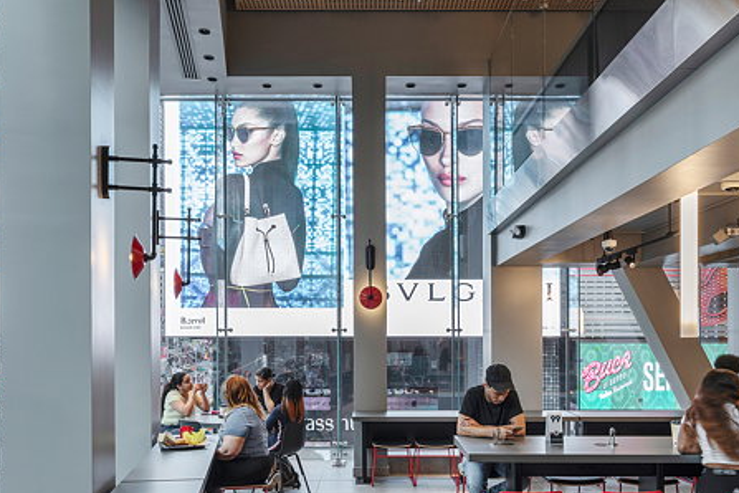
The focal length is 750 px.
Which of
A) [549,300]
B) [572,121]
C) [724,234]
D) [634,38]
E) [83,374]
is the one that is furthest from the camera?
[549,300]

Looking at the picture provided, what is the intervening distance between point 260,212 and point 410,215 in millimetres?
2099

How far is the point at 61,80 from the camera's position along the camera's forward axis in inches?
134

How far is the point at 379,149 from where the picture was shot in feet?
30.7

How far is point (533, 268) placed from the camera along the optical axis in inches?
381

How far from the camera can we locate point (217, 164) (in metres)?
10.5

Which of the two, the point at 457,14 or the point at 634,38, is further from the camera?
the point at 457,14

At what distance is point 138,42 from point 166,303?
5125 millimetres

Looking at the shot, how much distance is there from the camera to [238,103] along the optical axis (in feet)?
34.3

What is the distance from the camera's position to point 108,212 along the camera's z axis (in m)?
3.94

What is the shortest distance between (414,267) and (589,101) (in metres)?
5.52

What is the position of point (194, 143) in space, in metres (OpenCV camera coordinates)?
(-2.42, -1.42, 10.50)

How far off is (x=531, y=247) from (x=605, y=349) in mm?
3998

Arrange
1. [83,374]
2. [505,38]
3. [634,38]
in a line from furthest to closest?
1. [505,38]
2. [634,38]
3. [83,374]

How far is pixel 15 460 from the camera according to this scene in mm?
3344

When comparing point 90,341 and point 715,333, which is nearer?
point 90,341

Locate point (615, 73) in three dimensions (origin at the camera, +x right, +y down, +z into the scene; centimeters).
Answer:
(149, -104, 460)

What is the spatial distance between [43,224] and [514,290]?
708cm

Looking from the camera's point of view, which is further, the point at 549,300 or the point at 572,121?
the point at 549,300

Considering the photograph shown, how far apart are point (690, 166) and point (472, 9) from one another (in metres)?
5.71

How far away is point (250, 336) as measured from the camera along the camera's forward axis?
1039 cm

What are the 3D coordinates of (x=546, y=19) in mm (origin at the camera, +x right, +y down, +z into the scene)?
(1585, -2030, 6861)

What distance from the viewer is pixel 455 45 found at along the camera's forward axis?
9345 mm
